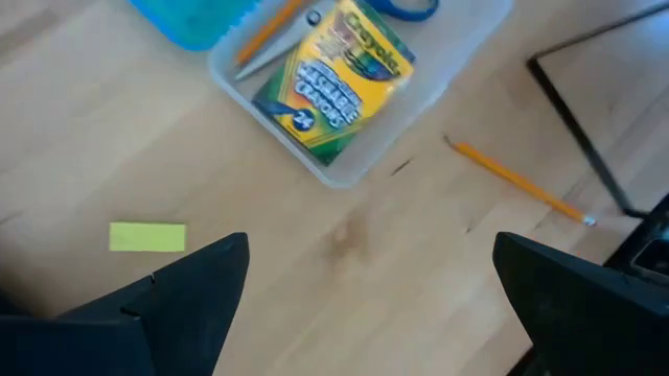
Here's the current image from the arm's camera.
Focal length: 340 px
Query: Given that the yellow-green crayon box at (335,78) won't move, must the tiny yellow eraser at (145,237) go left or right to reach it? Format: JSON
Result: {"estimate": "right"}
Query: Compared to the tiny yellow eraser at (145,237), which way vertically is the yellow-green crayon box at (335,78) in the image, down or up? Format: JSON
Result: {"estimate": "up"}
